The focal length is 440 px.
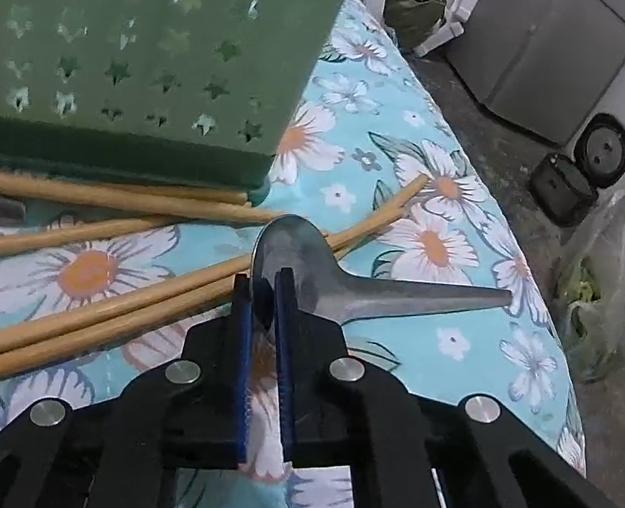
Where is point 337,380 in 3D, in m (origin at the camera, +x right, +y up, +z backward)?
(0.005, -0.024, -0.079)

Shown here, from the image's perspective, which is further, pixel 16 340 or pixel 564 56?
pixel 564 56

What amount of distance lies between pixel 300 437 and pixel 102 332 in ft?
0.260

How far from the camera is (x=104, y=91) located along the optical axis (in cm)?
13.7

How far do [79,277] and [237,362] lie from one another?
0.255 feet

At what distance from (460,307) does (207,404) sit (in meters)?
0.150

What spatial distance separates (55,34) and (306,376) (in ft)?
0.426

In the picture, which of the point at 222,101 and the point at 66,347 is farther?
the point at 222,101

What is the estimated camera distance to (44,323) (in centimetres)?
11.3

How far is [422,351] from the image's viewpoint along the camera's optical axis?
0.173 m

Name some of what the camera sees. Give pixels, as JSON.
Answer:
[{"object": "metal spoon", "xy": [301, 272]}]

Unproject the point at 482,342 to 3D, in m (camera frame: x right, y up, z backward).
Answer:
(0.079, -0.043, -0.191)

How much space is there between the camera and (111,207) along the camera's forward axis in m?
0.152

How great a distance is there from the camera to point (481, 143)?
158.2cm

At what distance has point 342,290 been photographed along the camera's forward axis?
0.524 feet

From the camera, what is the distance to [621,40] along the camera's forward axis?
4.916 ft

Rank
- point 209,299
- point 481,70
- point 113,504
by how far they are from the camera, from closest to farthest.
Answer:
1. point 113,504
2. point 209,299
3. point 481,70

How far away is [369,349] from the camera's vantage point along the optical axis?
0.538 feet
